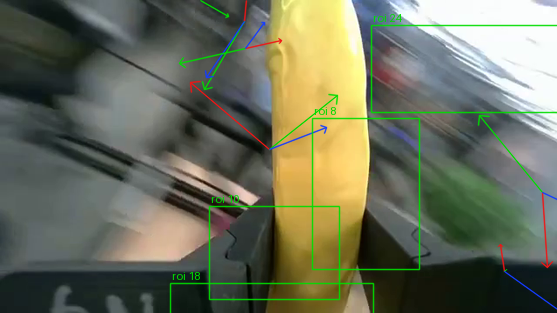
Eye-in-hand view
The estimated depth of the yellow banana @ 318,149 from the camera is 82 millimetres.
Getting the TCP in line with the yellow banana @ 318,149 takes 0 millimetres to the right and 29 millimetres up.
